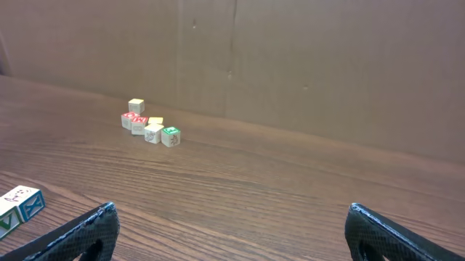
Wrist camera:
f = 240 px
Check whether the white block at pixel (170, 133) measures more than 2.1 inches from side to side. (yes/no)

no

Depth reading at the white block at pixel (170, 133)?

roughly 18.7 inches

